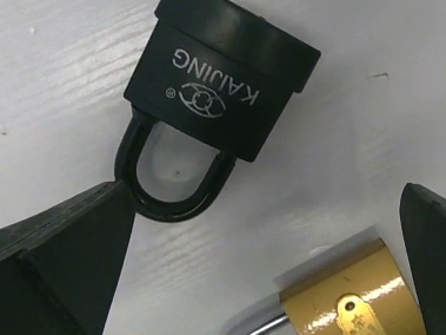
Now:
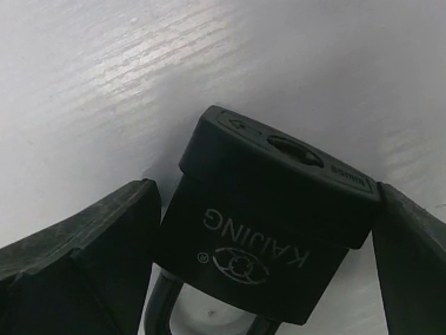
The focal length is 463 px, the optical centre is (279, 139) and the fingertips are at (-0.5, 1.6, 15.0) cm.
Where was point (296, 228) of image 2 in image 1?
[249, 66]
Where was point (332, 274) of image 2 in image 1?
[278, 114]
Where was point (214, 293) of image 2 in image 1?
[179, 126]
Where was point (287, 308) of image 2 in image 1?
[240, 143]
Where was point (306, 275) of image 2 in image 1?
[256, 113]
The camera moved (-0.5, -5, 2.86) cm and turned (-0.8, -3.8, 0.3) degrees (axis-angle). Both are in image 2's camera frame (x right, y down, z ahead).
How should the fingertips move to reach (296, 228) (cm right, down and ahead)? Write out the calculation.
In image 1: (249, 66)
Lens distortion: small
With the camera's turn undone = (249, 66) rotated by (0.8, 3.8, -0.3) degrees = (279, 60)
Parallax in y = 60 - 228 = -168 px
Pixels from centre = 60 - 139 = -79 px
Depth = (focal length * move down - pixels from centre * move ahead) / parallax = (463 * (-5) - (-79) * 2.86) / (-168) = (-2315 - (-225.94)) / (-168) = -2089.06 / (-168) = 12.4 cm
Right of the camera = (x - centre x) * depth / focal length = (296 - 279) * 12.4 / 463 = 0.5 cm
Down from the camera = (y - centre y) * depth / focal length = (228 - 139) * 12.4 / 463 = 2.4 cm
From the fingertips = (right, down, depth) - fingertips = (0.5, 2.4, 12.4) - (-0.5, 1.6, 15.0) = (1.0, 0.8, -2.6) cm
Would the fingertips close on that exact spot? maybe
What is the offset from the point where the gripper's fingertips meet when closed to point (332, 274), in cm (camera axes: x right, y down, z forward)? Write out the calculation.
In image 1: (278, 114)
Lens distortion: small
With the camera's turn undone = (278, 114) rotated by (0.8, 3.8, -0.3) degrees = (309, 107)
Parallax in y = 107 - 274 = -167 px
Pixels from centre = 107 - 139 = -32 px
Depth = (focal length * move down - pixels from centre * move ahead) / parallax = (463 * (-5) - (-32) * 2.86) / (-167) = (-2315 - (-91.52)) / (-167) = -2223.48 / (-167) = 13.3 cm
Right of the camera = (x - centre x) * depth / focal length = (332 - 279) * 13.3 / 463 = 1.5 cm
Down from the camera = (y - centre y) * depth / focal length = (274 - 139) * 13.3 / 463 = 3.9 cm
From the fingertips = (right, down, depth) - fingertips = (1.5, 3.9, 13.3) - (-0.5, 1.6, 15.0) = (2.0, 2.3, -1.7) cm
Would the fingertips close on that exact spot? maybe
